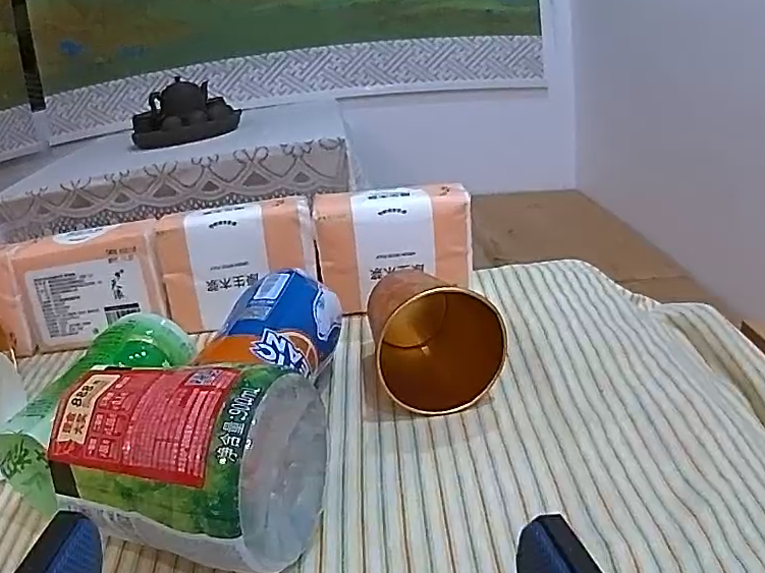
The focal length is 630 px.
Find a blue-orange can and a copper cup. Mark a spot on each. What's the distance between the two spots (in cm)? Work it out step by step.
Blue-orange can: at (277, 325), depth ~ 33.4 cm
Copper cup: at (436, 341), depth ~ 36.2 cm
Gap in the image plane ~ 9.2 cm
Depth gap = 36.2 - 33.4 = 2.8 cm
Total distance = sqrt(gap in the image plane**2 + depth gap**2) = sqrt(9.2**2 + 2.8**2) = 9.6 cm
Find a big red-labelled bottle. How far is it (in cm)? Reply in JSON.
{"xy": [190, 459], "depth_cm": 21.7}
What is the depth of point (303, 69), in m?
1.653
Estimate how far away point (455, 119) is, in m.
1.708
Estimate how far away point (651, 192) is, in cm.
130.5
